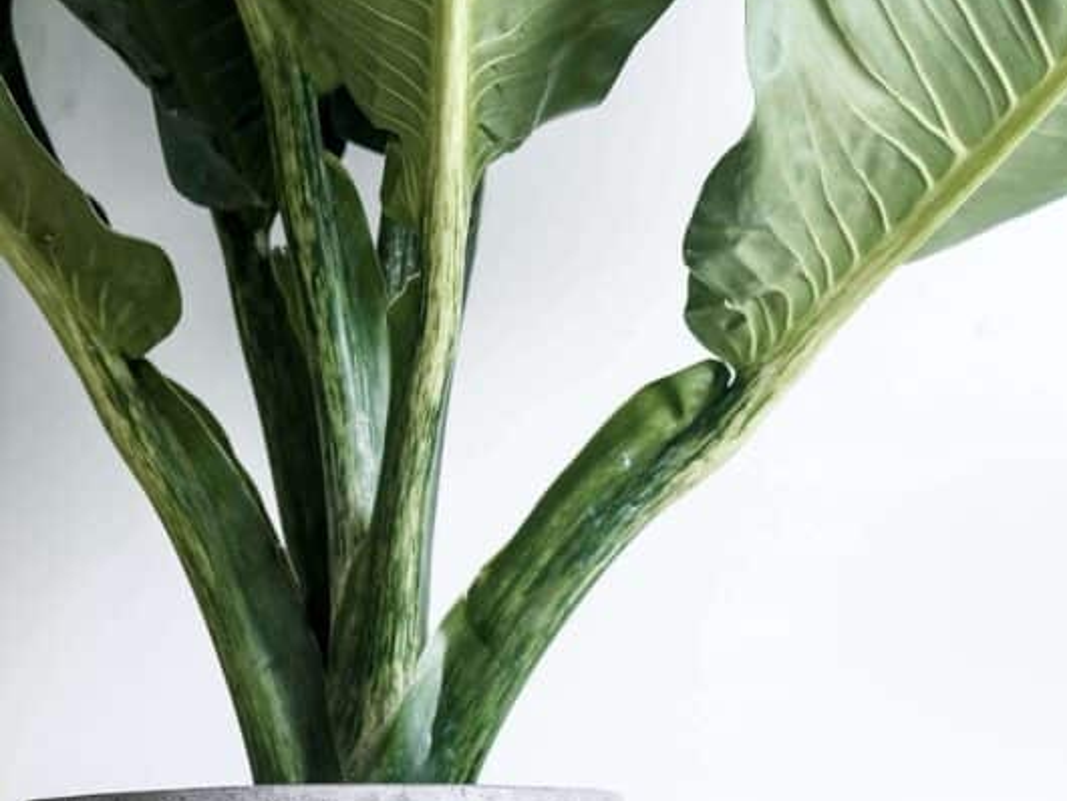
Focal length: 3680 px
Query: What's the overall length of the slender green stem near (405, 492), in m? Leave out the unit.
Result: 0.25
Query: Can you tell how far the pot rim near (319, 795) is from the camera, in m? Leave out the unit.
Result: 1.51
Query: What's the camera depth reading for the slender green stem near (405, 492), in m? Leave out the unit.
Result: 1.58
